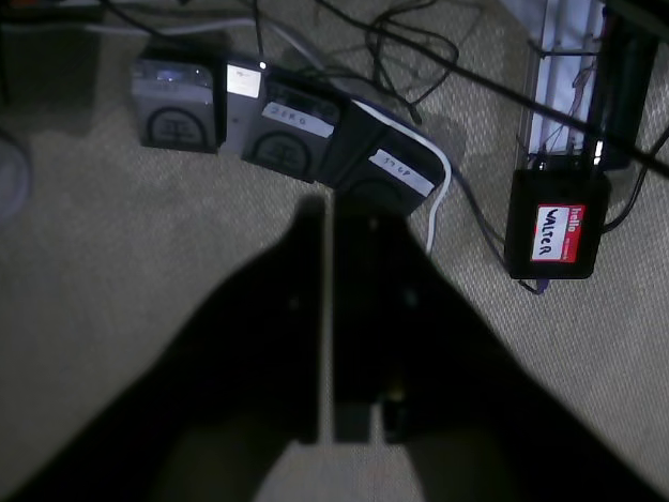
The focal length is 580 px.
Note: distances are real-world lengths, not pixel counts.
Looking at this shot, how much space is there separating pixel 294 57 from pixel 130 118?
8.42 inches

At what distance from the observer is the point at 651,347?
0.822 m

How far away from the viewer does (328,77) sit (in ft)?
2.158

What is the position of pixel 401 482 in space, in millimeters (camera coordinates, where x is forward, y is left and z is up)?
(978, -115, -393)

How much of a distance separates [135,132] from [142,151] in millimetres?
25

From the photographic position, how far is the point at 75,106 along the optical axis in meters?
0.700

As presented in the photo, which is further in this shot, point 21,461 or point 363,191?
point 21,461

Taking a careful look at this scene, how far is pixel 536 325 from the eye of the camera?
2.706 feet

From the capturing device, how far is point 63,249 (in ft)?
2.663

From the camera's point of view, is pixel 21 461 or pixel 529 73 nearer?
pixel 529 73

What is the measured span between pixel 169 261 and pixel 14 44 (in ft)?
1.031

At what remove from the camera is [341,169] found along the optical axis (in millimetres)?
685

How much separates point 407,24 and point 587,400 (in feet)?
2.052

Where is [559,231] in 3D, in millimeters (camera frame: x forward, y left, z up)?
(644, -251, 21)

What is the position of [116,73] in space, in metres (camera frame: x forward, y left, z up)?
(0.676, 0.250, 0.204)

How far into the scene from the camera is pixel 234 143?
0.687m

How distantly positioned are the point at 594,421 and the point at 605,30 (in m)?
0.613

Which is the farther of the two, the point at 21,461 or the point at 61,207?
the point at 21,461

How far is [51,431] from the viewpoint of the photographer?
1022mm

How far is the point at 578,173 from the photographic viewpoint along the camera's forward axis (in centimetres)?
62.3

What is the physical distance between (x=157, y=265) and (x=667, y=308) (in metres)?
0.702
